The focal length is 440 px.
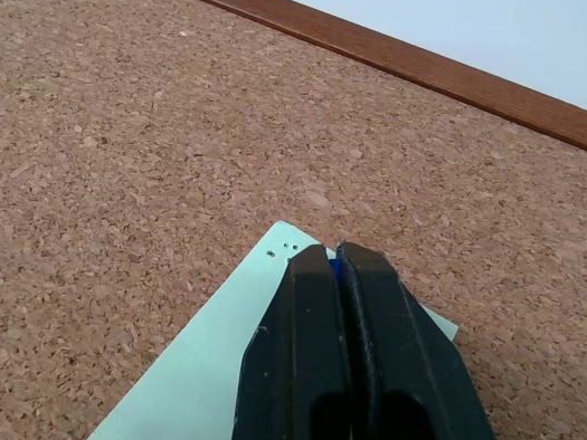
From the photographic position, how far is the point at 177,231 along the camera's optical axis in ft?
0.360

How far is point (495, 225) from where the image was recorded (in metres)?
0.119

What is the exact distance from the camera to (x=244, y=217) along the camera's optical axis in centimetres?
11.4

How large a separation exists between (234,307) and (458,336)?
0.170ft

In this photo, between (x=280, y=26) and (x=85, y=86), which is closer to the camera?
(x=85, y=86)

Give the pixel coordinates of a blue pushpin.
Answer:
(334, 269)

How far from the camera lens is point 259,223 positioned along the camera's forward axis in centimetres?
11.3

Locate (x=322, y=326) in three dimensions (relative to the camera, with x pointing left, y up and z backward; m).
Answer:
(-0.004, -0.016, -0.067)

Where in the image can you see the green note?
(205,421)

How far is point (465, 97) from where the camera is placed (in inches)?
5.74

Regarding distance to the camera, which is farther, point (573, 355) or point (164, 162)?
point (164, 162)

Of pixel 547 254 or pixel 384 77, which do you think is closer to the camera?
pixel 547 254

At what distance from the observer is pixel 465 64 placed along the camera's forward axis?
15.4 centimetres

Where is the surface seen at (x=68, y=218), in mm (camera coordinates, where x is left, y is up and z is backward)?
(57, 0, -109)

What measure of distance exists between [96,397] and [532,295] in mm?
102

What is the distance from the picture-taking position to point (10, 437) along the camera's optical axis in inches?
3.21

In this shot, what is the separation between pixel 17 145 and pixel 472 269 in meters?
0.127

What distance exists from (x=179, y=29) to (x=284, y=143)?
66mm

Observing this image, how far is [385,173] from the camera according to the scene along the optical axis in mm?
126
